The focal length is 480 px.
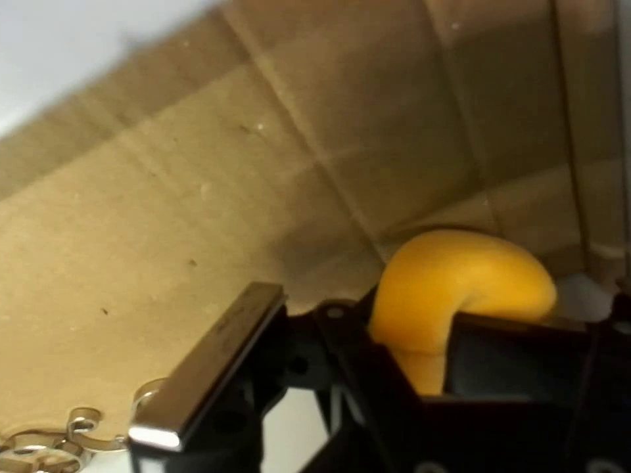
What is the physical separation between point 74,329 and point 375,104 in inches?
4.97

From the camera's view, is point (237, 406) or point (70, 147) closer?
point (237, 406)

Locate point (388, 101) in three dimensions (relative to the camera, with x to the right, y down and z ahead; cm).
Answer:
(1.8, -3.3, 11.8)

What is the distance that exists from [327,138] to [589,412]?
8.2 cm

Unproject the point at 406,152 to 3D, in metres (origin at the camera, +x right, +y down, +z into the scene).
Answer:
(0.025, -0.023, 0.131)

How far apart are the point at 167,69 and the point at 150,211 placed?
4.3 centimetres

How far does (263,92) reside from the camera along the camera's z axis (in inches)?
4.40

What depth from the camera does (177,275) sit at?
154 millimetres

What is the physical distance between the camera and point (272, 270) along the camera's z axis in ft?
0.521

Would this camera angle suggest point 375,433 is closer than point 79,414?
Yes

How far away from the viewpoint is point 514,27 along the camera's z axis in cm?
10.4

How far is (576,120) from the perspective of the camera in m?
0.121

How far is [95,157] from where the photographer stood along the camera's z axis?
0.119 metres

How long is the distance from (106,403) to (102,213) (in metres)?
0.111

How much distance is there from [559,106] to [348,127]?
0.053 meters

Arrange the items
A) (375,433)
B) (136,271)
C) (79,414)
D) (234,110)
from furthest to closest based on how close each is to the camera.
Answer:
(79,414), (136,271), (234,110), (375,433)

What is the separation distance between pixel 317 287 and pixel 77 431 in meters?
0.138

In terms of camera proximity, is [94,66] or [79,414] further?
[79,414]

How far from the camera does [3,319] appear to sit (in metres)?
0.157

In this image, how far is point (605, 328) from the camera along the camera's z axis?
0.115m

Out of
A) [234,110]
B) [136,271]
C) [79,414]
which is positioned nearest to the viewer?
[234,110]

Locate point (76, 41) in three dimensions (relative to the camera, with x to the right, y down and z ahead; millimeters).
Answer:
(-49, -40, 99)

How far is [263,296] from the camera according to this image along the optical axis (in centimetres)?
13.2
